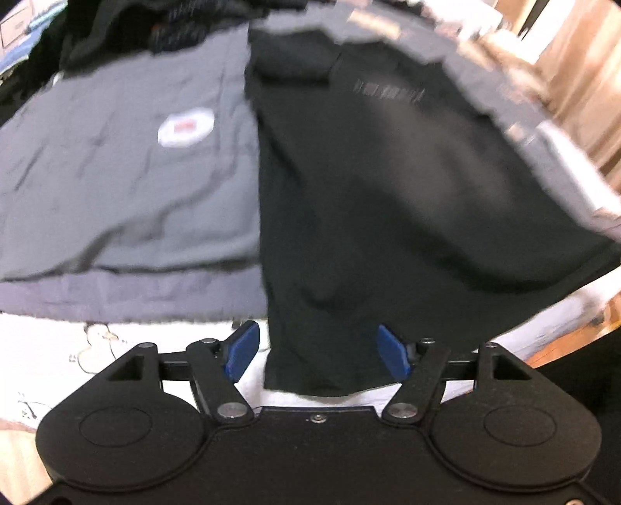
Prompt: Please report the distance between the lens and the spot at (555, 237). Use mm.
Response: 337

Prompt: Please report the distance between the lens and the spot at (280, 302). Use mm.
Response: 224

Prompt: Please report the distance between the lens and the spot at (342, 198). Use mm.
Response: 269

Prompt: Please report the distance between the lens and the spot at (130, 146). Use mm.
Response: 256

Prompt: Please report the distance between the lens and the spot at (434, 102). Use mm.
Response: 445

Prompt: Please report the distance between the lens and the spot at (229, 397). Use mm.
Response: 65

